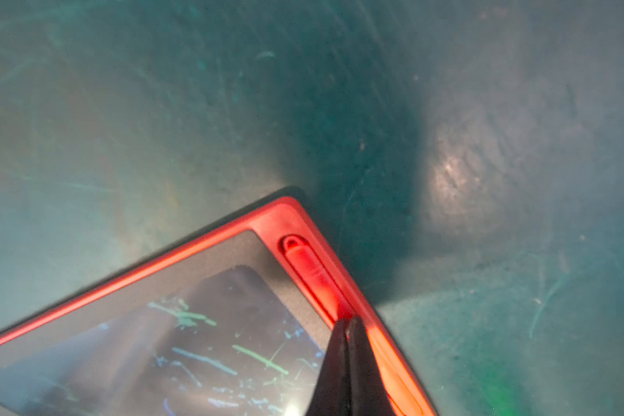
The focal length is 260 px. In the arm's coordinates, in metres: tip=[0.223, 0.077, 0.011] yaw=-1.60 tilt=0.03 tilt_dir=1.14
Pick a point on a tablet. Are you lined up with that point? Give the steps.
Tablet: pixel (188, 347)
Where the gripper would land: (345, 321)
Gap right in the image ≈ -0.065 m
Gap up in the image ≈ -0.014 m
Image right, in the arm's axes = (cos(yaw), sin(yaw)) = (cos(-1.60), sin(-1.60)) = (-0.029, -1.000)
Image up, in the arm's axes = (-sin(yaw), cos(yaw)) = (1.000, -0.029)
Move = gap right × image right + gap up × image up = -0.065 × (-0.029, -1.000) + (-0.014) × (1.000, -0.029) = (-0.012, 0.065) m
Goal = tip + move = (0.223, 0.077) + (-0.012, 0.065) = (0.211, 0.142) m
Distance to move = √((-0.012)² + 0.065²) = 0.066 m
Lined up (within 0.02 m)? 0.066 ≥ 0.02, so no
